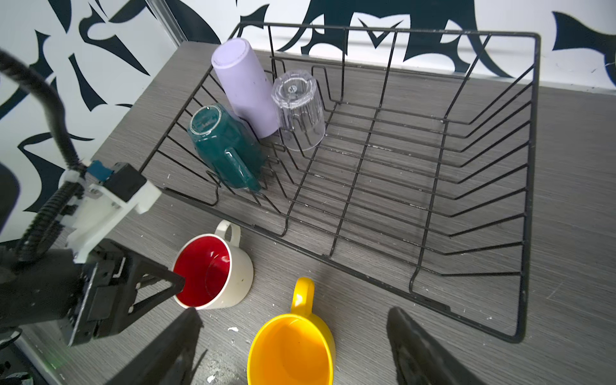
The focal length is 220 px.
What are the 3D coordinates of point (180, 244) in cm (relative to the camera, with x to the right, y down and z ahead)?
(-20.1, 8.3, 38.2)

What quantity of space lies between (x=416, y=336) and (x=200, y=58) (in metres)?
0.718

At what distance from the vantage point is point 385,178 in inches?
13.74

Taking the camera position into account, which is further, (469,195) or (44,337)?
(44,337)

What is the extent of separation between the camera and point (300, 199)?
365 mm

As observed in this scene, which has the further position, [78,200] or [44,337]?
[44,337]

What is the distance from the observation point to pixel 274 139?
1.390 ft

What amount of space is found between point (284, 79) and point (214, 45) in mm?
419

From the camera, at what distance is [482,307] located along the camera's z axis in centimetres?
26.2

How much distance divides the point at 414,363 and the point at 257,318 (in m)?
0.271

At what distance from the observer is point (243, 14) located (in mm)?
535

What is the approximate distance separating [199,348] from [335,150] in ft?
1.159

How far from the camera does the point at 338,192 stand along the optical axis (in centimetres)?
35.5

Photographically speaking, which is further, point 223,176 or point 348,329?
point 223,176

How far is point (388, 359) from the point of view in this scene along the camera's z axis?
26.0 centimetres

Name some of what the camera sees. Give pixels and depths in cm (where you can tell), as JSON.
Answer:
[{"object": "black wire dish rack", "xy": [433, 200]}, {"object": "yellow mug", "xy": [293, 350], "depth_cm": 27.6}, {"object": "dark green mug", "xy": [223, 147], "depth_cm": 28.8}]

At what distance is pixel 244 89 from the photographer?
324 mm

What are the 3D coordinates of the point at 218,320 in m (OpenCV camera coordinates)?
(-0.112, 0.174, 0.318)
